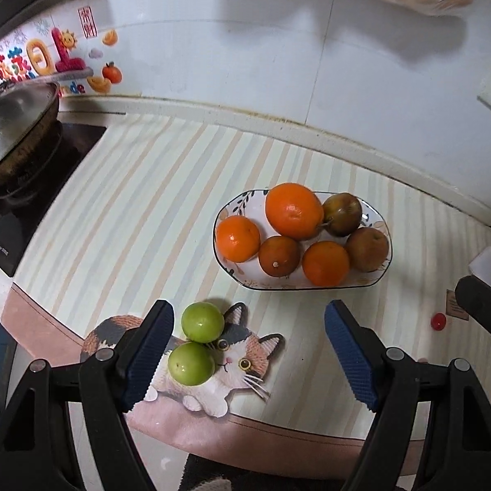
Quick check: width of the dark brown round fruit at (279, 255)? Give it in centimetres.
Probably around 5.4 cm.
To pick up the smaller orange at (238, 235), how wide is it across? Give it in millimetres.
I'd put it at 58 mm.
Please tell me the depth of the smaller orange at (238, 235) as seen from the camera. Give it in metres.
The camera is 0.316 m from the smaller orange at (238, 235).
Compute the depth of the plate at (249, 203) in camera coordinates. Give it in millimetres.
390 mm, roughly.
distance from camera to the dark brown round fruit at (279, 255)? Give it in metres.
Looks like 0.309 m.
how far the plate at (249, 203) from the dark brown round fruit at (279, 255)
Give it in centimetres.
That's roughly 11.6 cm.
